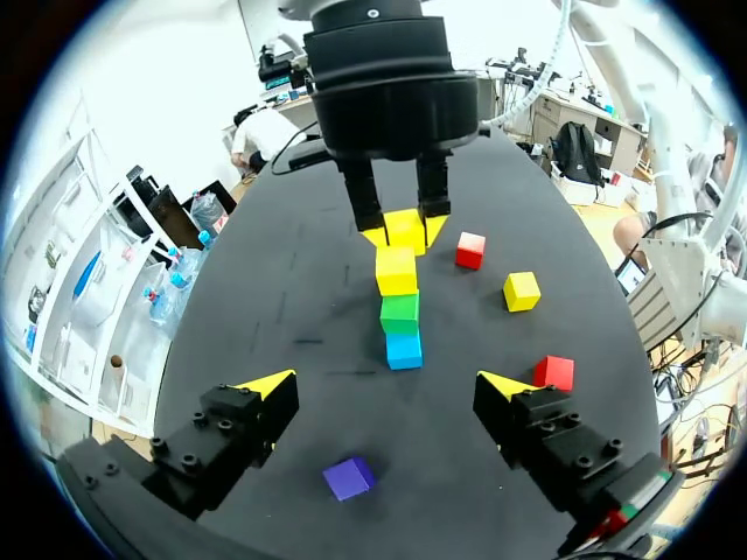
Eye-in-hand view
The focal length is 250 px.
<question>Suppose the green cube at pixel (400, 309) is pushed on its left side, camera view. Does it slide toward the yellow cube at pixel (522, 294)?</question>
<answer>yes</answer>
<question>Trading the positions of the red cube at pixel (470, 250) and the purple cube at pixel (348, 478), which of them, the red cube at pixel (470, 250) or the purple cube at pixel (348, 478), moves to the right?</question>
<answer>the purple cube</answer>
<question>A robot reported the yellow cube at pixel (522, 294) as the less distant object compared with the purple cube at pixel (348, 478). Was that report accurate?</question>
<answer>no</answer>
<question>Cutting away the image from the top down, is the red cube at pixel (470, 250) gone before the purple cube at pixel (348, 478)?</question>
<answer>yes</answer>
